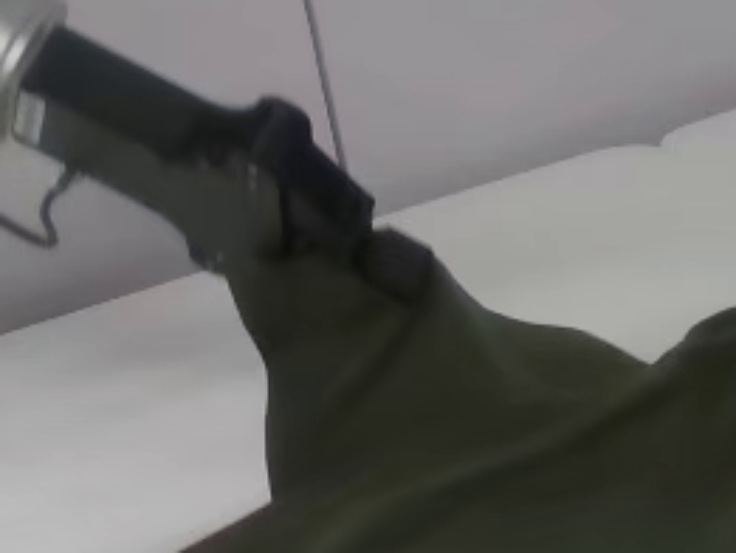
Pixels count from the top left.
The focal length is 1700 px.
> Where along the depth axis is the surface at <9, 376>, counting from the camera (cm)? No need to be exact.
77
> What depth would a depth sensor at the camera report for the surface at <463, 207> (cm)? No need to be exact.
86
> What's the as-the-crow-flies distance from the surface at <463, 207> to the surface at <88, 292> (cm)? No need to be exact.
19
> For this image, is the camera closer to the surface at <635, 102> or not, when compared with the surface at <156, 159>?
Nope.
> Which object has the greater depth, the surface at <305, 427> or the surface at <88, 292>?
surface at <88, 292>
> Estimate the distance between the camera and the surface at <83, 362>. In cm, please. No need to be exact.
77
